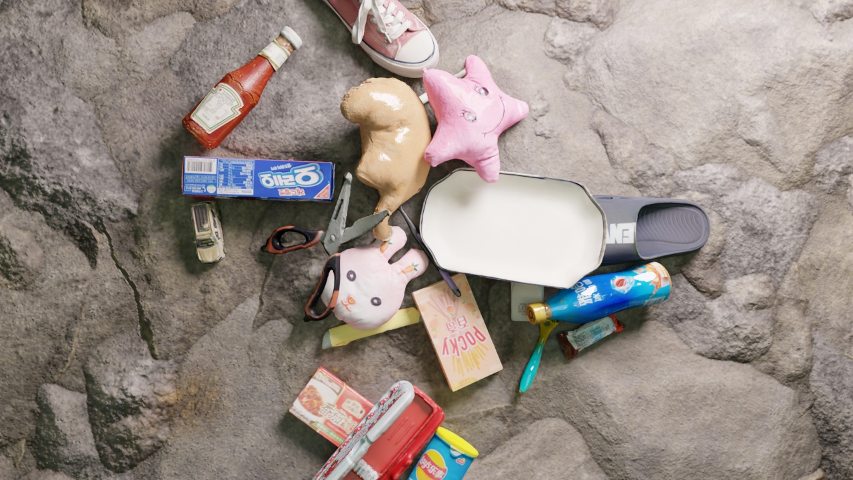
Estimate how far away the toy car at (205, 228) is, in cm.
87.2
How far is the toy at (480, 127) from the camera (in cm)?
87.2
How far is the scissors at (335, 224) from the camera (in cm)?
84.7
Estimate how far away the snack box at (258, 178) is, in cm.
87.0
